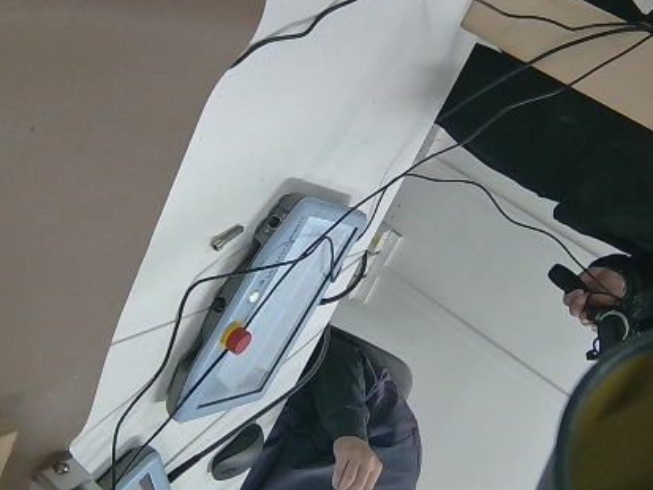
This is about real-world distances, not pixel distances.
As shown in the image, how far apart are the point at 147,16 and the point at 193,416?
61.6 centimetres

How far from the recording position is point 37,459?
47.4 cm

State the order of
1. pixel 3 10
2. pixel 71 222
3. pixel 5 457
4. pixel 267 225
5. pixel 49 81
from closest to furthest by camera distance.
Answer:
pixel 3 10 → pixel 49 81 → pixel 71 222 → pixel 5 457 → pixel 267 225

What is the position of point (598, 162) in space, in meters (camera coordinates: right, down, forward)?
(0.453, -0.138, 1.212)

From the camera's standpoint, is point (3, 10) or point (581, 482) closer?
point (581, 482)

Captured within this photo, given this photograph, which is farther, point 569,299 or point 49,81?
point 569,299

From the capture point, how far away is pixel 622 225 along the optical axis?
4.070 feet

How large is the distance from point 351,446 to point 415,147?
54.2 cm

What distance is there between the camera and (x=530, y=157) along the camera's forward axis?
1287 millimetres

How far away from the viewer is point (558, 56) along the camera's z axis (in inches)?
34.52

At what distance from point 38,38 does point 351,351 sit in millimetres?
1185

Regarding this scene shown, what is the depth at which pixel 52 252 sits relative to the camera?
1.229 feet

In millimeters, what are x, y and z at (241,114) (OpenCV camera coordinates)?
(-74, -113, 637)

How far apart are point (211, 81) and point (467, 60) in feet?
2.29

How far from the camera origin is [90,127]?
1.127ft

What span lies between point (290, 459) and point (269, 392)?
1.014 ft

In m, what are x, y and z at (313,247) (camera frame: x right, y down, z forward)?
(-0.014, 0.003, 0.851)

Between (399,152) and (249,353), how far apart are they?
34.9 cm

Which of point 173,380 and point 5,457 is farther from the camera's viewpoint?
point 173,380

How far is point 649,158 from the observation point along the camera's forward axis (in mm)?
1177

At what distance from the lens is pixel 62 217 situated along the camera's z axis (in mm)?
365

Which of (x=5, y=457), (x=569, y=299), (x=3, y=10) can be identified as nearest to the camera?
(x=3, y=10)

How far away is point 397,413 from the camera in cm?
141.8
